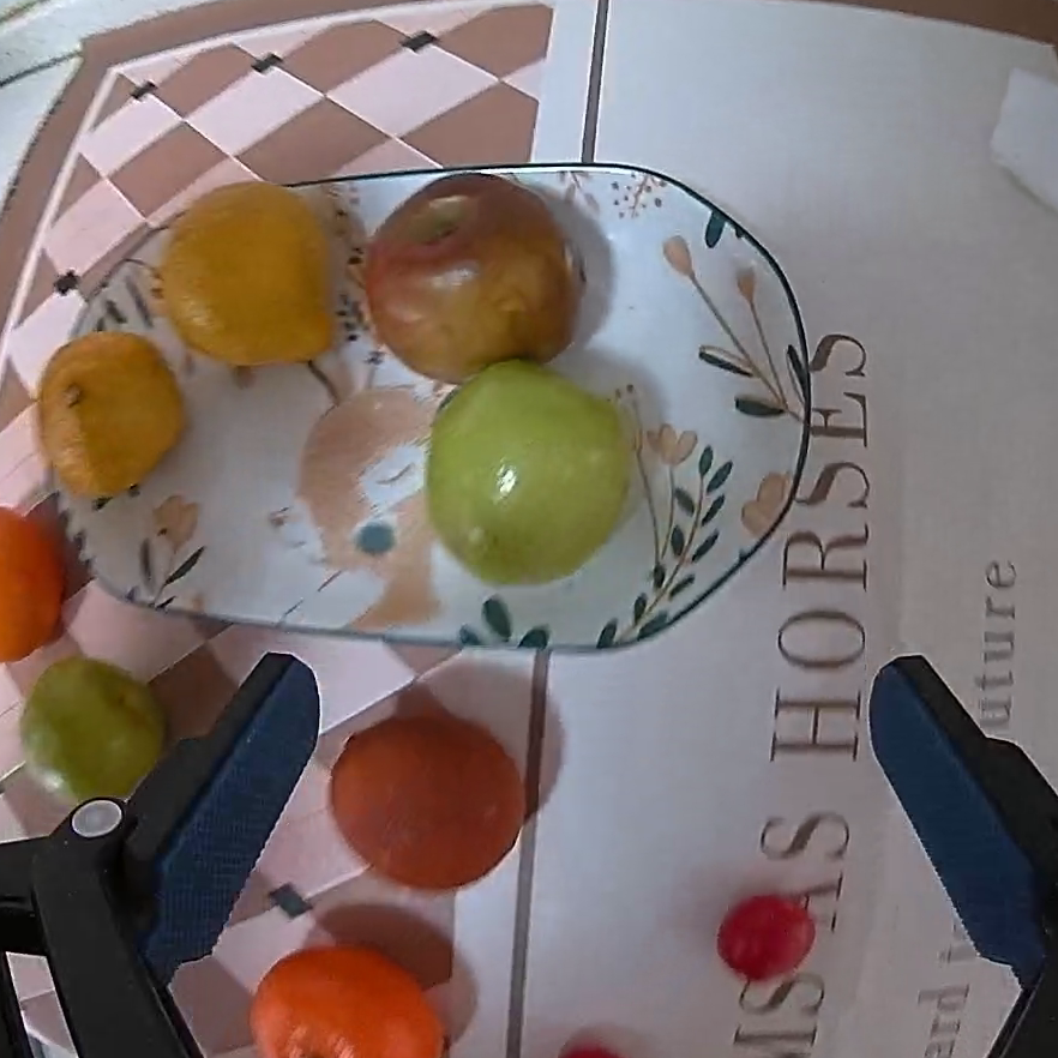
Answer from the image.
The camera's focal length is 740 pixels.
Input: Tell me how wide the green apple at (x=531, y=473) is.
Output: 53 mm.
Input: In terms of depth, which comes first from the camera: the green apple at (x=531, y=473) or the oval plate?
Output: The green apple.
Input: Tell me the distance from the viewpoint to the orange.
Output: 170 mm.
Input: If I'm looking through this camera, how far away is the red apple at (x=472, y=275)?
Output: 189 mm.
